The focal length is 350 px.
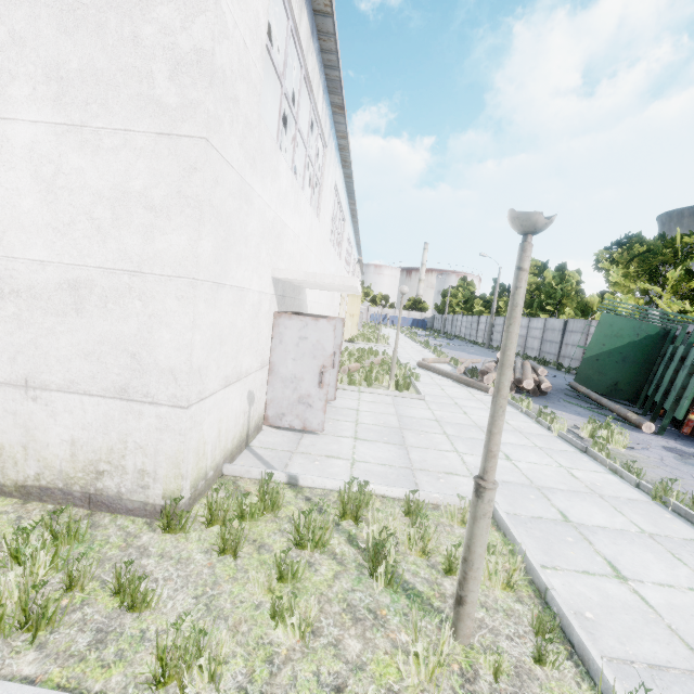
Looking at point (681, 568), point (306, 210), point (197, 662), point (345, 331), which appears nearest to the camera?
point (197, 662)

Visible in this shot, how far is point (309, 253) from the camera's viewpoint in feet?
30.3

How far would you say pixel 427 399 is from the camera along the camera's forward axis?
1086 centimetres

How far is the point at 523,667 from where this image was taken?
260 cm

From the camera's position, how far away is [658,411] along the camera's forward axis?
10.9 m

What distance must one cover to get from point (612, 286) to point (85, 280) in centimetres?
2916

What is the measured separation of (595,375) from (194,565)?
1687 cm

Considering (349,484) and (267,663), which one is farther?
(349,484)

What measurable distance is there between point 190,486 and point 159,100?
3970mm

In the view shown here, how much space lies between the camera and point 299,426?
6.68 meters

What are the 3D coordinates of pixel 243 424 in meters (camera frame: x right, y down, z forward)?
(-1.65, 1.23, 5.52)

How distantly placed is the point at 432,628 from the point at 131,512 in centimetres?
320

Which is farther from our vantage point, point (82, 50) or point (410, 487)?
point (410, 487)

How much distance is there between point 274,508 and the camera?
404 centimetres

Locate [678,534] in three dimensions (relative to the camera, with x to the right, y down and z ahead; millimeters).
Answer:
(4524, 2554, 4738)

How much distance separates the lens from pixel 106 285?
352 cm

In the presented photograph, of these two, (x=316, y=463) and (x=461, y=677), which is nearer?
(x=461, y=677)

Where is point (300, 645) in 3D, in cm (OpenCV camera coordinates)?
(-34, 221, 256)

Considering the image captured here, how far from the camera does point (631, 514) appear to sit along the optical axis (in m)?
5.12

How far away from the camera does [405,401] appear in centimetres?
1024

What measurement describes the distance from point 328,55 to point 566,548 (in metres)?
9.99

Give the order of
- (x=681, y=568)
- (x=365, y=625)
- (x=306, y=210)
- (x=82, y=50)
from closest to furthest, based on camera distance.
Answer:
(x=365, y=625)
(x=82, y=50)
(x=681, y=568)
(x=306, y=210)

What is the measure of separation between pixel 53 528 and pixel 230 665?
2402 mm
